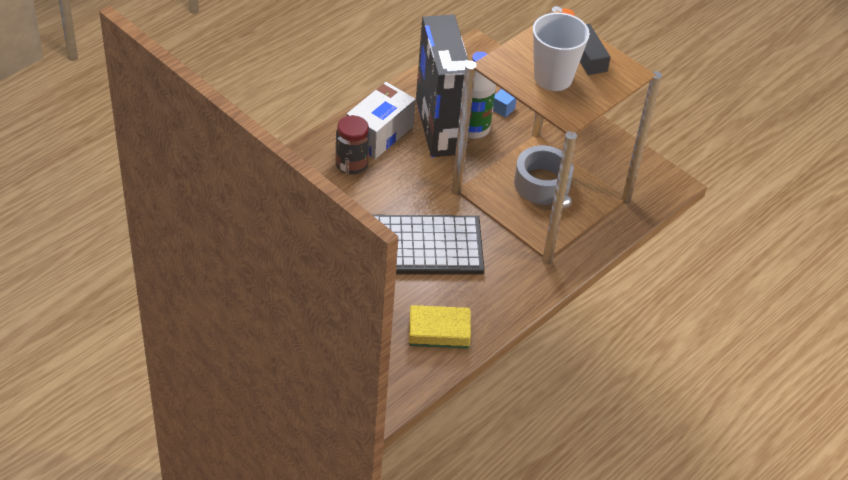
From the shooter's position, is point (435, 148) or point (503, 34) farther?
point (503, 34)

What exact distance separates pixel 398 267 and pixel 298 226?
478 millimetres

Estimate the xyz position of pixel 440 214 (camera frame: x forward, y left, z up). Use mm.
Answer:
(2600, -30, 46)

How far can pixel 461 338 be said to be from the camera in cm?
238.2

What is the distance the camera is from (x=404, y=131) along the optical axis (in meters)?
2.724

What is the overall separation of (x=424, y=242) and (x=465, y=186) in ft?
0.549

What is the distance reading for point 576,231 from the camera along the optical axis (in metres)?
2.586

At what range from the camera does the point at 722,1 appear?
432.2 centimetres

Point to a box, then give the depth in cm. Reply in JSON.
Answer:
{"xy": [386, 116], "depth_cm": 265.5}

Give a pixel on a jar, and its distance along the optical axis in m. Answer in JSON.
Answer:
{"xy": [352, 145], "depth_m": 2.589}

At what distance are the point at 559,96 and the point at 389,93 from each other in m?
0.433

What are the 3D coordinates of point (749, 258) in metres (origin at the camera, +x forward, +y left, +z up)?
(3.643, -0.817, -0.046)

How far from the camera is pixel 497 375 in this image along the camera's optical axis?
10.997 feet

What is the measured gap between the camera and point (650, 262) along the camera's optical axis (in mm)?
3613

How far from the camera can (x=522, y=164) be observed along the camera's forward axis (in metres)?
2.622

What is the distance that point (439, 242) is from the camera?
253.3 cm

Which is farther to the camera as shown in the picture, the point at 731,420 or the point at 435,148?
the point at 731,420

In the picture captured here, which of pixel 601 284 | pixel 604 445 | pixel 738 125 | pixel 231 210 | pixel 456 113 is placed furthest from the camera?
pixel 738 125

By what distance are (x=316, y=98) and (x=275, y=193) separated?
1924 millimetres
